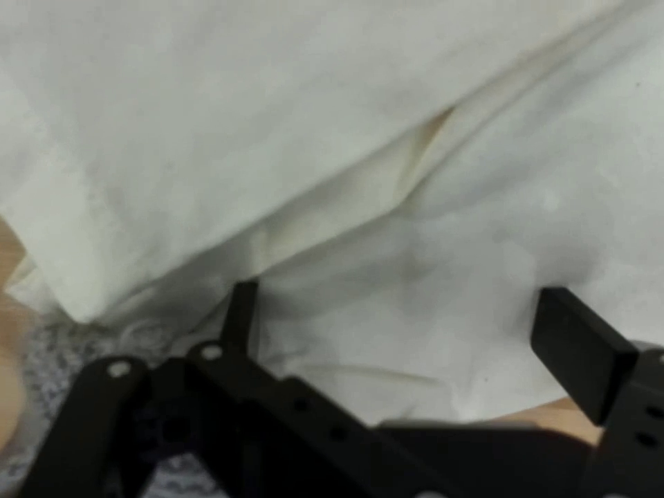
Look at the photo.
Question: Which of the two, the cream canvas tote bag at pixel (208, 103) or the spot at (391, 415), is further from the camera?
Answer: the spot at (391, 415)

Question: Camera distance of the spot at (466, 247)?
Answer: 14.9 centimeters

Question: the depth at the spot at (149, 231)?
Answer: 13.3 centimeters

Question: the depth at the spot at (79, 389)?
Answer: 9.6 centimeters

Question: What's the depth of the spot at (348, 75) in this frame?
Answer: 12.4 centimeters

Question: I want to know how far the spot at (196, 268) is from the camera.
Answer: 14.4 centimeters

